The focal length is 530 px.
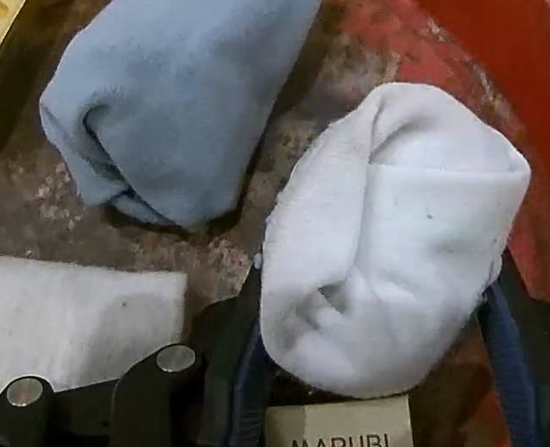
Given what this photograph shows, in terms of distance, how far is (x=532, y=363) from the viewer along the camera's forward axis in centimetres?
7.4

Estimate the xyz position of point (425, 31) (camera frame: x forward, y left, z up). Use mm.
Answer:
(158, -48, 62)

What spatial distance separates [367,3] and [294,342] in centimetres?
12.4

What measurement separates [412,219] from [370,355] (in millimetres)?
24

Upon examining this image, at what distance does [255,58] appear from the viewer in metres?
0.12

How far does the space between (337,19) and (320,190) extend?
96 mm

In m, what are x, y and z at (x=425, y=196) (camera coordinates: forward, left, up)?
(0.087, -0.025, 0.004)

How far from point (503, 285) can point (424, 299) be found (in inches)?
0.73

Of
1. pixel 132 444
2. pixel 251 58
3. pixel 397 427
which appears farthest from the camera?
pixel 251 58

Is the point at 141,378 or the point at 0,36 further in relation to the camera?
the point at 0,36

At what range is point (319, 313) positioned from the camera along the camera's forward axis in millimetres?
87

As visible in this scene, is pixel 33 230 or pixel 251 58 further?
pixel 33 230

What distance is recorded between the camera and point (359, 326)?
0.09m

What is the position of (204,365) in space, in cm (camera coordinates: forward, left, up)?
(8.4, 1.2, -2.3)

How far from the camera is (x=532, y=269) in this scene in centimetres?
12.8

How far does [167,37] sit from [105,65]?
0.01m

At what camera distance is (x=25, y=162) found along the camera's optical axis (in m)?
0.15

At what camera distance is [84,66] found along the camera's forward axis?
0.354 ft

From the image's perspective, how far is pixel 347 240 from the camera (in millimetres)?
87

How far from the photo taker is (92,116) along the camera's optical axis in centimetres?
10.7

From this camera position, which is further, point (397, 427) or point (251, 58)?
point (251, 58)

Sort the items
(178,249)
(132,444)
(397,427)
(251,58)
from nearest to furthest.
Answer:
(132,444), (397,427), (251,58), (178,249)
